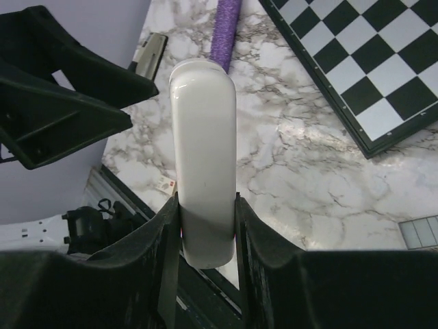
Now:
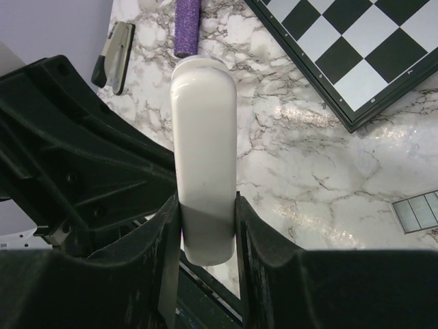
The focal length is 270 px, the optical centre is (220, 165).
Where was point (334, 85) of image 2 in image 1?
[356, 116]
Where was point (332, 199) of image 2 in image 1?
[345, 214]
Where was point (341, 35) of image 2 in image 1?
[366, 75]
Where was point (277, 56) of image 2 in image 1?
[305, 84]
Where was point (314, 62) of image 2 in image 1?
[340, 94]
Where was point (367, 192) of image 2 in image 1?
[376, 211]
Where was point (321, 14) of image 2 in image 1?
[349, 55]
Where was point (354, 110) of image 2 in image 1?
[372, 139]
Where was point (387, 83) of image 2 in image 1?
[403, 121]
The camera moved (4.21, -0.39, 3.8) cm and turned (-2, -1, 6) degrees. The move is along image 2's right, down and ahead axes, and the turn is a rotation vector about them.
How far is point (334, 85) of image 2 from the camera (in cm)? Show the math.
Same point in image 1: (356, 116)
Lens distortion: small
Corrected for the turn = (356, 116) rotated by (2, 1, -6) degrees = (357, 91)
Shift in x = 357 - 334 = 23 px
Pixels from centre = 357 - 220 = 137 px
Depth = (focal length · move right - pixels from centre · move ahead) / shift = (270 · 4.21 - 137 · 3.8) / 23 = (1136.7 - 520.6) / 23 = 616.1 / 23 = 26.8 cm
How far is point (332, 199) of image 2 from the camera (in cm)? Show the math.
Same point in image 1: (345, 214)
Lens distortion: small
Corrected for the turn = (345, 214) rotated by (2, 1, -6) degrees = (354, 191)
Shift in x = 354 - 332 = 22 px
Pixels from centre = 354 - 220 = 134 px
Depth = (focal length · move right - pixels from centre · move ahead) / shift = (270 · 4.21 - 134 · 3.8) / 22 = (1136.7 - 509.2) / 22 = 627.5 / 22 = 28.5 cm
